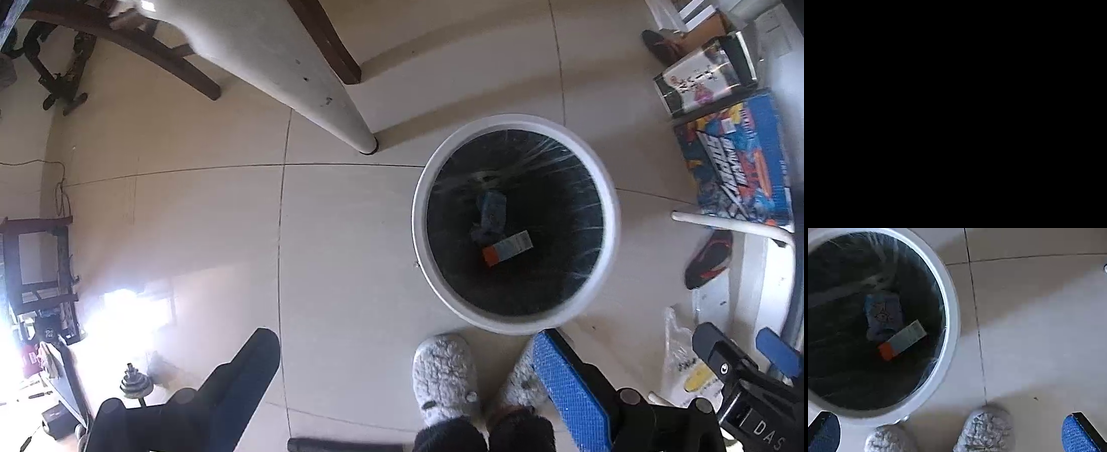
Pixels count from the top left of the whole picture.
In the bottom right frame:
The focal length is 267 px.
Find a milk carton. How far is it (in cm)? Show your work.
Pixel: (903, 340)
Edge pixels: (881, 355), (922, 326)
Size in the image = sqrt((922 - 881)**2 + (355 - 326)**2) = 50 px
Actual size ~ 9.0 cm
Depth = focal length * actual size / size in the image = 267 * 9.0 / 50 = 48.1 cm
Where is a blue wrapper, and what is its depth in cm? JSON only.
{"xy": [883, 310], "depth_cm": 47.9}
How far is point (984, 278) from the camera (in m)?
0.549
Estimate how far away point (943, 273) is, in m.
0.280
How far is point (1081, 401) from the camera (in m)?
0.562
